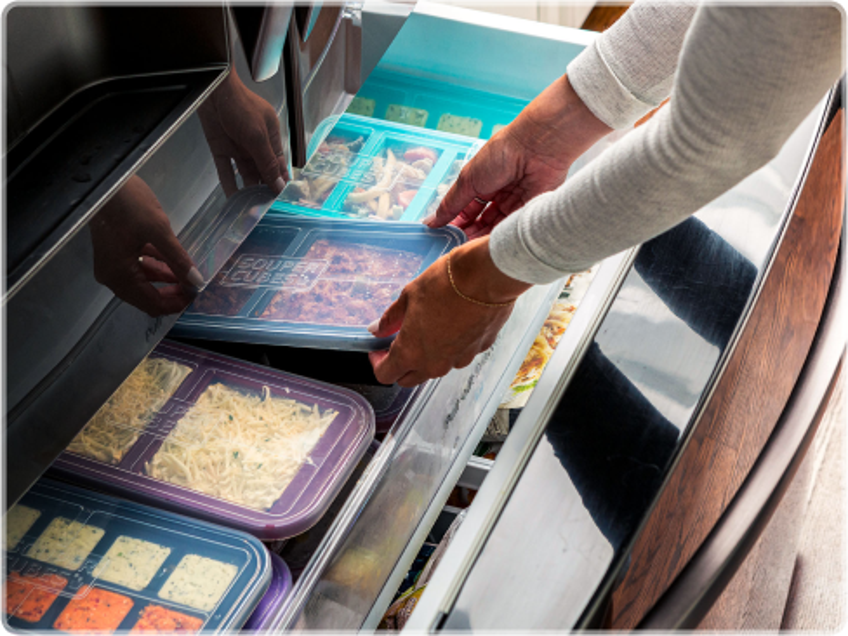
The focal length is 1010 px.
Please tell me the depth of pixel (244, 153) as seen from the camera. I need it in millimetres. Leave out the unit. 627
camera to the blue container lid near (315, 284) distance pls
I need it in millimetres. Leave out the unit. 786
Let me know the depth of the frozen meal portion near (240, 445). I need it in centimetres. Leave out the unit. 70
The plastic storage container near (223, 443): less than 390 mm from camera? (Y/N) N
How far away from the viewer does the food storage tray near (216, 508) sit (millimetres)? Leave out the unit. 665
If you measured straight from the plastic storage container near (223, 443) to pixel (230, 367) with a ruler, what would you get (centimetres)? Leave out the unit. 7
